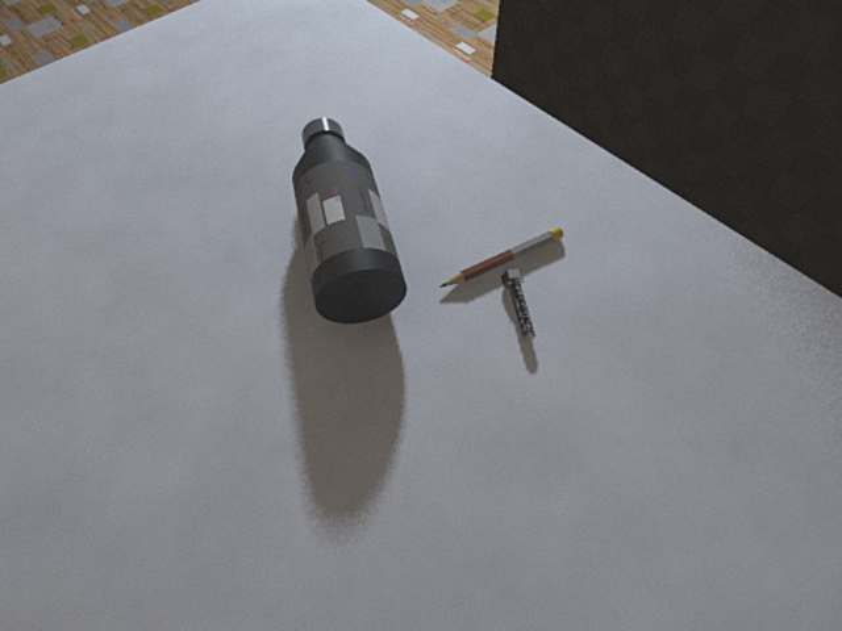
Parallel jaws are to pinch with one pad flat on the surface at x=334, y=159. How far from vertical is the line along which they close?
7 deg

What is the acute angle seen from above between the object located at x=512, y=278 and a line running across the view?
82 deg

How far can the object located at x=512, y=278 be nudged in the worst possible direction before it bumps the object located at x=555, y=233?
0.008 metres

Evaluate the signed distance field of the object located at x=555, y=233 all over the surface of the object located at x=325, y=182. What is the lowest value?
0.028 metres

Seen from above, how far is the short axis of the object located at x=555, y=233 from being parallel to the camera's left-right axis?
63 deg

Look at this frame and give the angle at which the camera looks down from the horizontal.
59 deg

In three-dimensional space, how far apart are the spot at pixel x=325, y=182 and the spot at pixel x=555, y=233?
0.154 metres

